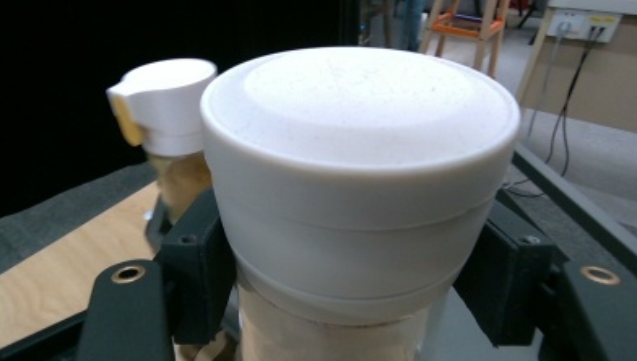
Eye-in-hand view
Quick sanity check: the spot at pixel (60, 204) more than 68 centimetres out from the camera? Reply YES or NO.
YES.
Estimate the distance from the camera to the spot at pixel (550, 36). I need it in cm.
142
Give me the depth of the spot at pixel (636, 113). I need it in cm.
134
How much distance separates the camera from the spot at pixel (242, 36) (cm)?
133
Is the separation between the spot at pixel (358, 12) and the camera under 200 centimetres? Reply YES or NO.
YES.
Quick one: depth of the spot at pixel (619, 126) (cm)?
139
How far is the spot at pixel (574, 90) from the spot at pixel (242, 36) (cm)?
132
